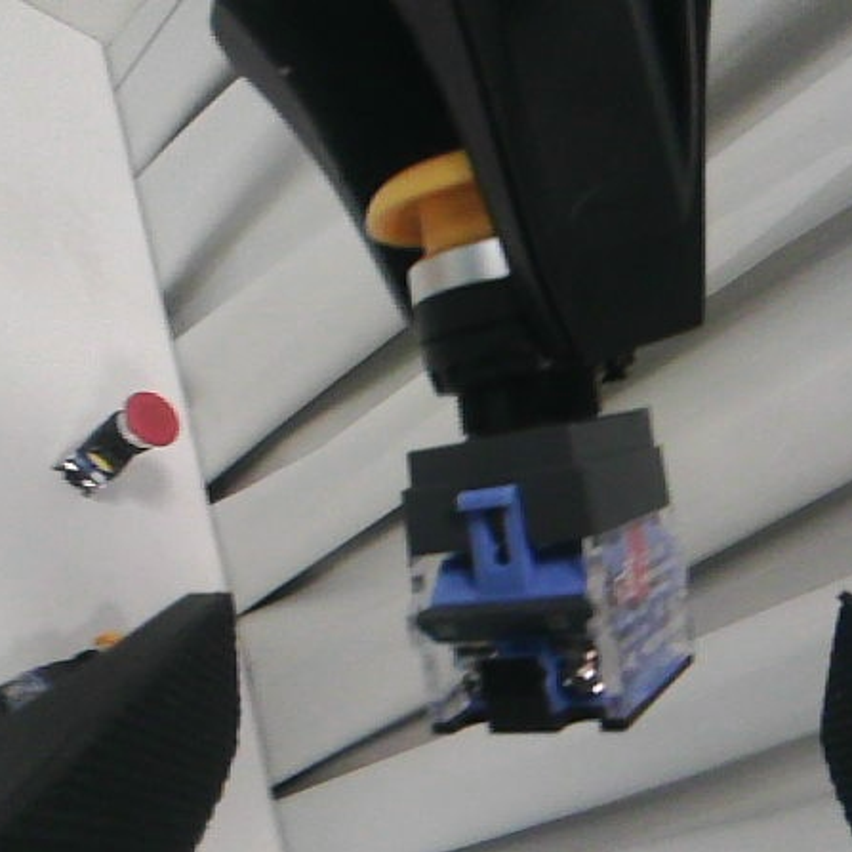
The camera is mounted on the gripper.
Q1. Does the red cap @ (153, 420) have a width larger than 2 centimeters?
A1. yes

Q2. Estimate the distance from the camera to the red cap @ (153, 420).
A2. 59.3 centimeters

